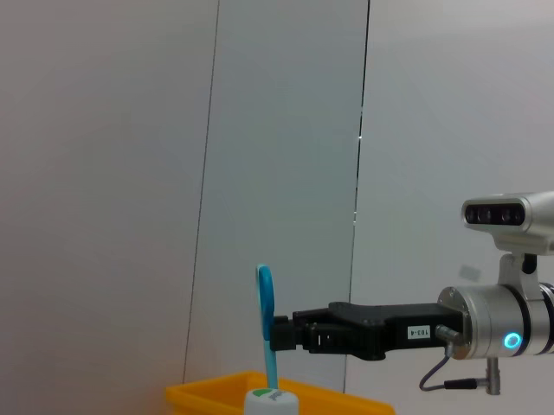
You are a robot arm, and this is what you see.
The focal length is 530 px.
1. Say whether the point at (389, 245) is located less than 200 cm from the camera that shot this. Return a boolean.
True
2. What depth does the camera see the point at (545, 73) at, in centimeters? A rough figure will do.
81 cm
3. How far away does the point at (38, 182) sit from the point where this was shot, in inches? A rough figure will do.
17 in
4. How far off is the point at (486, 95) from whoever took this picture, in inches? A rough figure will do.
33 in
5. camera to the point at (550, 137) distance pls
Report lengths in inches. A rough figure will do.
31 in
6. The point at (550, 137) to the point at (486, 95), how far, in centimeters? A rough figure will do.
12 cm
